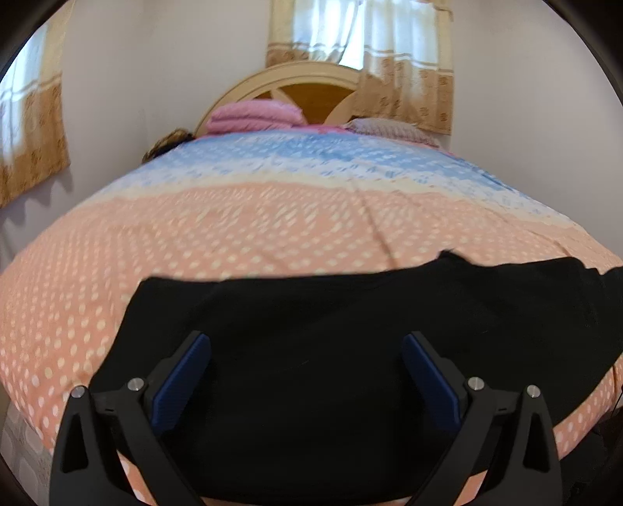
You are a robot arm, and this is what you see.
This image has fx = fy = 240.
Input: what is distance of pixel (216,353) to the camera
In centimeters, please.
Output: 11.8 centimeters
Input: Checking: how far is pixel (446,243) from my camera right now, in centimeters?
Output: 24.1 centimeters
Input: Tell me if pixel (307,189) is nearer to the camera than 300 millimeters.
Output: No
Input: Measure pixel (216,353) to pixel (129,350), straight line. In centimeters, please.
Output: 6.1 centimeters
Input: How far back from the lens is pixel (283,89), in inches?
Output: 54.6 inches
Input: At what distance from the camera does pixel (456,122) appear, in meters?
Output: 1.438 meters
